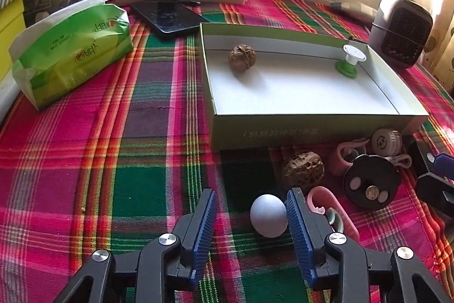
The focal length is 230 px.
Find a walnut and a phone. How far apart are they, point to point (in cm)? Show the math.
Walnut: pixel (242, 57), depth ≈ 21.4 cm
Phone: pixel (169, 19), depth ≈ 27.6 cm
Offset in the image plane ≈ 13.5 cm
Depth offset = 27.6 - 21.4 = 6.2 cm
Total distance = sqrt(offset in the image plane^2 + depth offset^2) = sqrt(13.5^2 + 6.2^2) = 14.9 cm
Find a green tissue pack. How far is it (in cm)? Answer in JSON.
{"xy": [72, 50], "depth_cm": 16.0}
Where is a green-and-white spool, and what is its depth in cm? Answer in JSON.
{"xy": [351, 62], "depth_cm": 26.4}
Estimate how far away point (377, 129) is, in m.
0.190
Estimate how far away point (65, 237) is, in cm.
9.8
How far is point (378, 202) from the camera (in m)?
0.149
